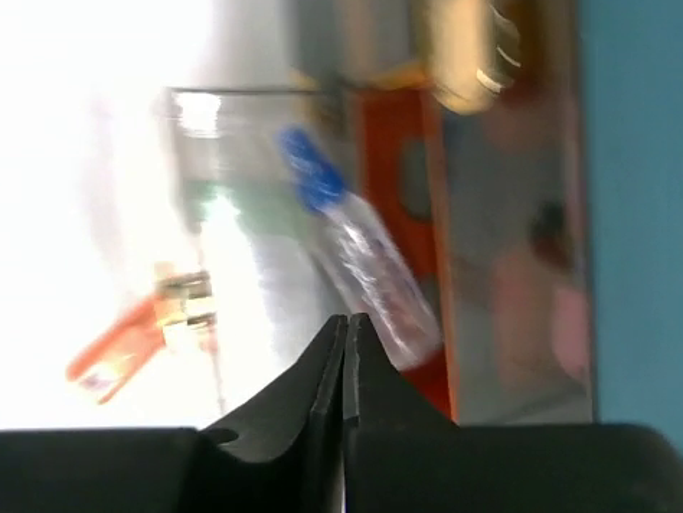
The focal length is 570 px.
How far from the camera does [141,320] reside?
33.2 cm

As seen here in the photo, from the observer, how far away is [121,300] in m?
0.332

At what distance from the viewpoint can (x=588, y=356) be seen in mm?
169

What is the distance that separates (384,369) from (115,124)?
0.272 metres

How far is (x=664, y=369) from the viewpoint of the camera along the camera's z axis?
0.600 ft

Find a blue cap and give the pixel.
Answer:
[314,172]

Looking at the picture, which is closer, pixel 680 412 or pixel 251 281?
pixel 680 412

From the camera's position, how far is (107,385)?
0.333m

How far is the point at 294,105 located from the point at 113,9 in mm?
113

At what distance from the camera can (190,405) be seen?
354 millimetres

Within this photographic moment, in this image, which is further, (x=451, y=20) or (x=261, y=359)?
(x=261, y=359)

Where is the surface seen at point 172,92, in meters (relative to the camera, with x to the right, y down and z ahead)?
(-0.097, -0.094, 0.332)

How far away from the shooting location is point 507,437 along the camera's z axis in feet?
0.108

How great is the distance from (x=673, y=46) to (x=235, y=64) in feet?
0.807

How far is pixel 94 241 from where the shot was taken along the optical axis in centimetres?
32.3

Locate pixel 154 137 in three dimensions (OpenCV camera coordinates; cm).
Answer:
(-10.6, -6.8, 33.0)

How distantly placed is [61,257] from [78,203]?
3.1cm
